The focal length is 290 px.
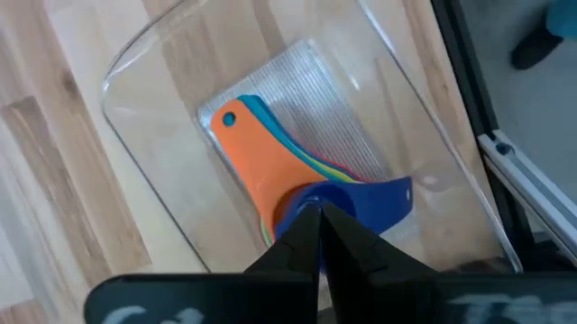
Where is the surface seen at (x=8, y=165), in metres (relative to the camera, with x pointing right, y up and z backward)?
(-0.277, 0.000, -0.283)

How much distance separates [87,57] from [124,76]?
4.0 cm

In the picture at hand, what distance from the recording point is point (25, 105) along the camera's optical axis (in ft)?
0.904

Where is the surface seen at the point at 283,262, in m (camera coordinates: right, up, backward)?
(-0.002, -0.021, -0.062)

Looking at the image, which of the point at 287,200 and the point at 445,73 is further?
the point at 445,73

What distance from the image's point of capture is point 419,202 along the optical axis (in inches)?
10.41

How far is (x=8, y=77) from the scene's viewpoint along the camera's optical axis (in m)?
0.273

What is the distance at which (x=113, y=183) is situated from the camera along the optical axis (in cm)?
27.9

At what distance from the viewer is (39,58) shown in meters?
0.270

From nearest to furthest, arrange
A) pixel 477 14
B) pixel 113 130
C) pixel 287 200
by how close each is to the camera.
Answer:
1. pixel 287 200
2. pixel 477 14
3. pixel 113 130

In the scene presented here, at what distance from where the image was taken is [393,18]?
24.9 cm

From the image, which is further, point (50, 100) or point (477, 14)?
point (50, 100)

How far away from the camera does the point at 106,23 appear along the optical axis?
0.863 feet

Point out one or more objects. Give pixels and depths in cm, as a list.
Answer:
- orange-red handle [253, 153]: 19.7 cm
- dark blue cup [374, 193]: 19.7 cm

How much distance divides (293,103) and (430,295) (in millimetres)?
235

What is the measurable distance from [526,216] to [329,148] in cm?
18.6

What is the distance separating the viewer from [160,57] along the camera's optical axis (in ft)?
0.865

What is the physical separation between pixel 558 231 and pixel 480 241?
2.61 inches
